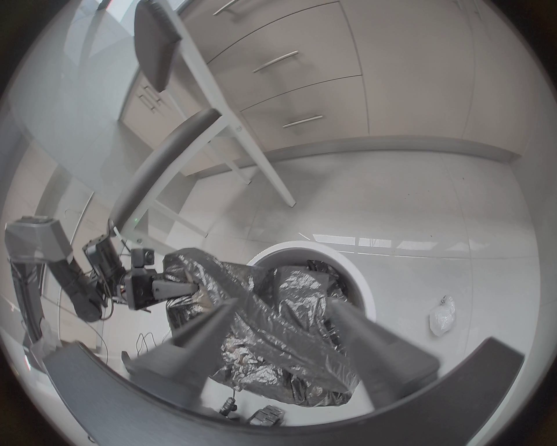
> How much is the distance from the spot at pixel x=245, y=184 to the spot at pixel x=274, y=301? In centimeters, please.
73.9 cm
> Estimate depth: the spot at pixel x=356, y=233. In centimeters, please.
44.2 cm
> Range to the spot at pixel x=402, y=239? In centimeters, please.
36.5 cm
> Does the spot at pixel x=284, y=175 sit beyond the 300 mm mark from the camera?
yes
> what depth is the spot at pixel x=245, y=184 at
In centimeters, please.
82.0 cm
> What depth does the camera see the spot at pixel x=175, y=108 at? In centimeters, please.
50.1 cm
